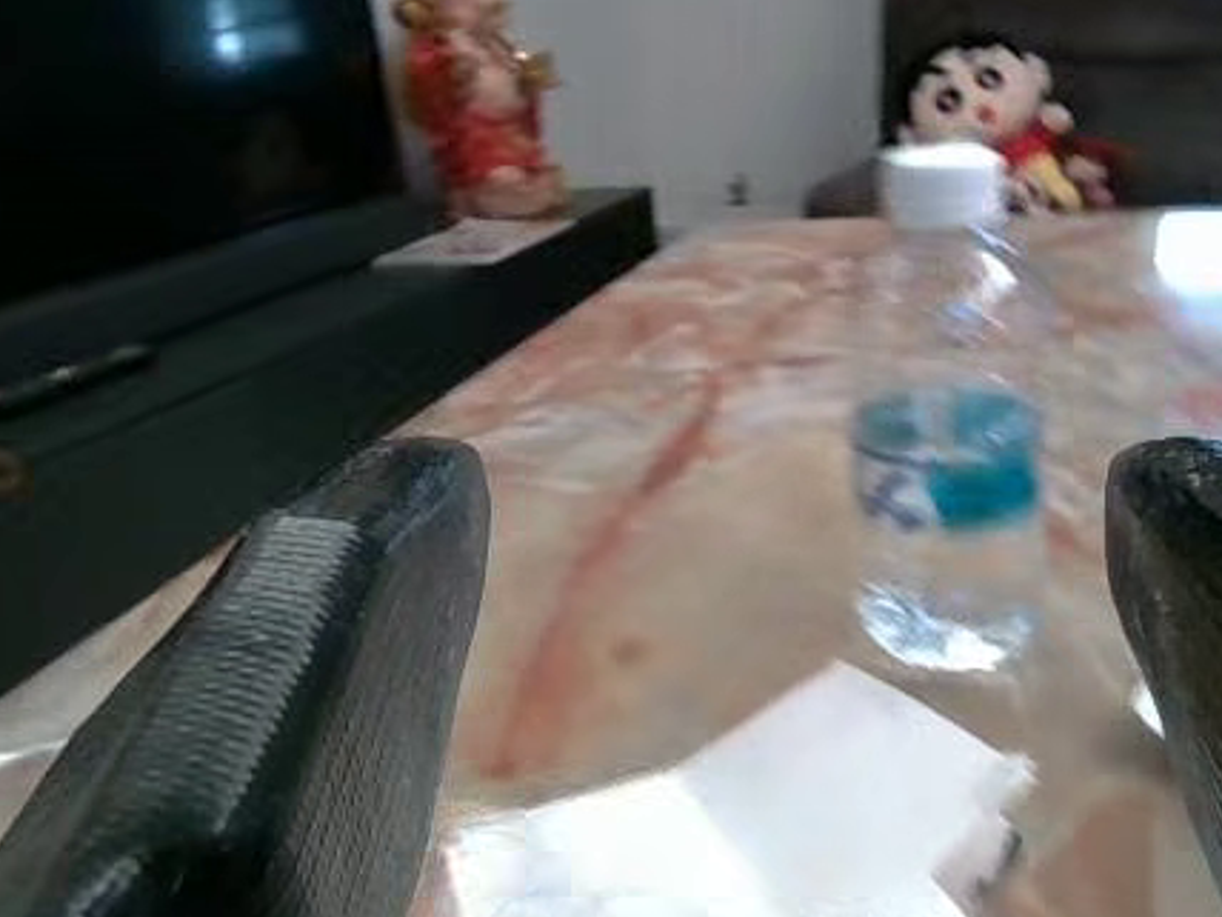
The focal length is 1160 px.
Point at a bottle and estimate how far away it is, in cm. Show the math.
Pixel: (946, 435)
Edge pixels: (944, 669), (955, 144)
Apparent span = √((955 - 944)² + (669 - 144)²) = 525 px
Real span ≈ 13.7 cm
Distance = focal length · real span / apparent span = 1160 · 13.7 / 525 = 30.3 cm
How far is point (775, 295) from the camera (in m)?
0.711
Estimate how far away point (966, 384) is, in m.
0.283
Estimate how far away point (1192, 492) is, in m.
0.086
